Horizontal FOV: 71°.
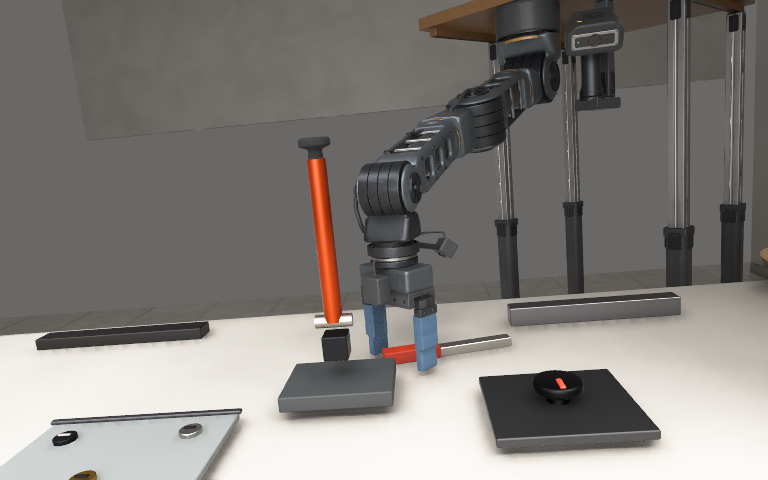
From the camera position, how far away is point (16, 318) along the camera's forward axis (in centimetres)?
502.2

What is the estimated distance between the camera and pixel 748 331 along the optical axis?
0.746 metres

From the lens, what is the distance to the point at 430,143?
773 mm

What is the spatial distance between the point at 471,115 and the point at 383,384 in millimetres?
505

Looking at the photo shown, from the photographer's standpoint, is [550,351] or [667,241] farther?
[667,241]

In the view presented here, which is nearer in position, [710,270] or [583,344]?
[583,344]

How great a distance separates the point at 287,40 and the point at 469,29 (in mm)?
4098

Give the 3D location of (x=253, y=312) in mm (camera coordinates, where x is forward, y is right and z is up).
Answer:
(4494, -1088, -604)

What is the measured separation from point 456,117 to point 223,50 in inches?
194.41

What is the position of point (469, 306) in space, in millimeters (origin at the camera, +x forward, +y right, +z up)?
(975, 155, -120)

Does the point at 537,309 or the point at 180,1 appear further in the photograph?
the point at 180,1

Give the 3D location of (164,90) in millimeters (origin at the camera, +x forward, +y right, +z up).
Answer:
(5330, -2170, 1478)

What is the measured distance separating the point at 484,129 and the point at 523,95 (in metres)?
0.280

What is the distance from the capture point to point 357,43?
5.153 metres

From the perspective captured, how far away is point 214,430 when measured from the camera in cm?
57.5

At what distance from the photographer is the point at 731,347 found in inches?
27.55

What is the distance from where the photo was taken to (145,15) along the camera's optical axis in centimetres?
521.6

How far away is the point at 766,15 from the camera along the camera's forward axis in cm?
390.4

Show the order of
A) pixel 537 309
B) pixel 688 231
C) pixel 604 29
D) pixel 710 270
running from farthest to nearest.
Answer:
pixel 710 270 → pixel 688 231 → pixel 604 29 → pixel 537 309

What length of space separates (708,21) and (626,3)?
4539mm

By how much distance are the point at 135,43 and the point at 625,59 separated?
469.9cm

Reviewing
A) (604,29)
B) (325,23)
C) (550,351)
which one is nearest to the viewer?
(550,351)

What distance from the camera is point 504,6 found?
1.238 m
